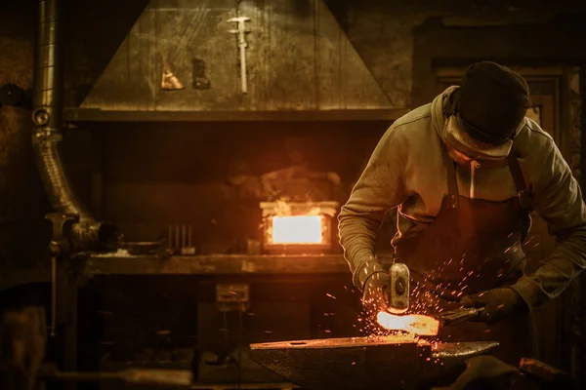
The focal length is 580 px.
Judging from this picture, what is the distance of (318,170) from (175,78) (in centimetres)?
155

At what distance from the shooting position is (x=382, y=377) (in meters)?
2.35

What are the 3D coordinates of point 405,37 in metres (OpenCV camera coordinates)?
(1.00, -1.40, 5.16)

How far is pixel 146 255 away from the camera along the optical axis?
15.4 feet

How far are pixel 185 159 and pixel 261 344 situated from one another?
333cm

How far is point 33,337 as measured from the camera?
7.60ft

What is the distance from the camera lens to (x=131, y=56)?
478 cm

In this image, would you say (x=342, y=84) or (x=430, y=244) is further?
(x=342, y=84)

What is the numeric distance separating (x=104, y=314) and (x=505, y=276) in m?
3.79

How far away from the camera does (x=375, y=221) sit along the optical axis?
3.18m

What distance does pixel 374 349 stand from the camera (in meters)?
2.33

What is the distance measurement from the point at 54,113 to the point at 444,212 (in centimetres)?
346

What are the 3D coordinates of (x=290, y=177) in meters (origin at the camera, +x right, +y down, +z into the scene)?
(-0.02, -0.15, 5.09)

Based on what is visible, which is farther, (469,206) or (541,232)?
(541,232)

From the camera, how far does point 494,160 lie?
271cm

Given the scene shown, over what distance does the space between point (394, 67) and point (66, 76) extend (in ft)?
9.80

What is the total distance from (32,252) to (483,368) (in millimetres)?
4545

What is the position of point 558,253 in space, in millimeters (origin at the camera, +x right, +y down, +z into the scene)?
(1379, 307, 3016)

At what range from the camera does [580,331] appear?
5270 millimetres

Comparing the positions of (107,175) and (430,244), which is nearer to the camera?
(430,244)

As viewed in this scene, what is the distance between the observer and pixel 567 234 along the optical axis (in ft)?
10.0
